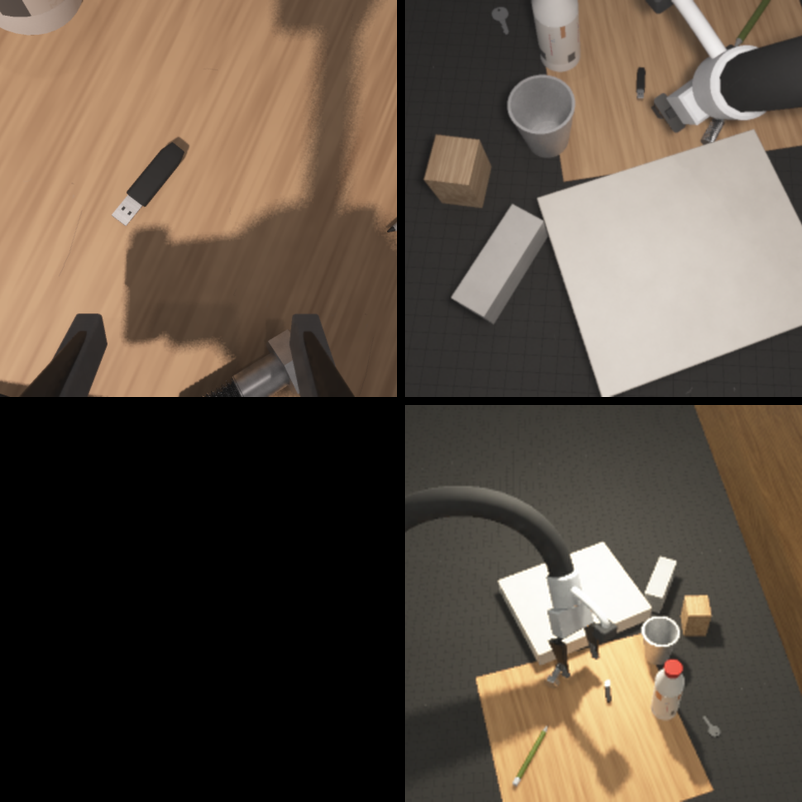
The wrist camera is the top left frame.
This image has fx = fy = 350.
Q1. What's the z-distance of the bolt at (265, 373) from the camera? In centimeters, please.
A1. It's roughly 15.5 cm from the lens.

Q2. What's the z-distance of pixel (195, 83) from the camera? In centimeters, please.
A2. It's roughly 17.7 cm from the lens.

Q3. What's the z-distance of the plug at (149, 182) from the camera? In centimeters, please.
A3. It's roughly 16.0 cm from the lens.

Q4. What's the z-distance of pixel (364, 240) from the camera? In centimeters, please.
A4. It's roughly 18.5 cm from the lens.

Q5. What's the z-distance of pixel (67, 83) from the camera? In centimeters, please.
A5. It's roughly 16.8 cm from the lens.

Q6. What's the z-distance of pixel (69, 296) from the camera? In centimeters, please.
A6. It's roughly 16.4 cm from the lens.

